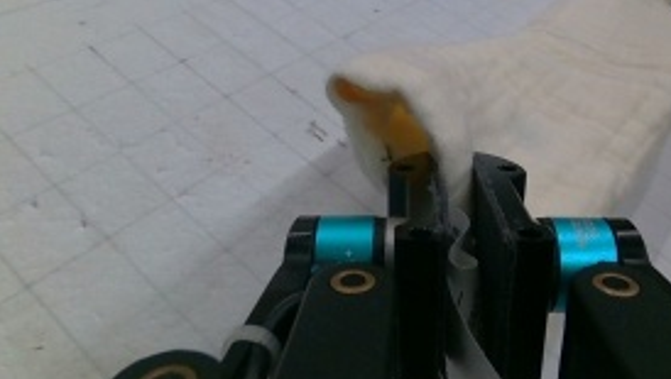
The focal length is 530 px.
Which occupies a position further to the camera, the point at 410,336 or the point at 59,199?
the point at 59,199

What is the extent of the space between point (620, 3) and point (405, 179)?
208mm

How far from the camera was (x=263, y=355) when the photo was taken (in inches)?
2.62

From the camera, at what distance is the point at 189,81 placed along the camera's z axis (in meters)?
0.190

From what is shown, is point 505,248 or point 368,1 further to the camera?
point 368,1

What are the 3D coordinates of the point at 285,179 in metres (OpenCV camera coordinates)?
(-0.015, -0.003, 0.167)

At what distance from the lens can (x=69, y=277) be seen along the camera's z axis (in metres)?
0.140

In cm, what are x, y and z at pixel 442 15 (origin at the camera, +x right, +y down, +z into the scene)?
(5.0, -8.1, 24.0)

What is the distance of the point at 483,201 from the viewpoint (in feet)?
0.307

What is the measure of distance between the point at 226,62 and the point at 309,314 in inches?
5.96

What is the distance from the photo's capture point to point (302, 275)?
82 millimetres

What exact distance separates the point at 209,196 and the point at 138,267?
0.092ft

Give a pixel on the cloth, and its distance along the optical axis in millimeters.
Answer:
[566, 86], 201 millimeters

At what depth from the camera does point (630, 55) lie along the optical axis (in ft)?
0.719

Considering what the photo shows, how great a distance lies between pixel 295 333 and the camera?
64mm

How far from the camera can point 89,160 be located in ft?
0.536

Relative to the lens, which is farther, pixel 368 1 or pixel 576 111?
pixel 368 1

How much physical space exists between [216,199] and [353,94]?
0.187ft
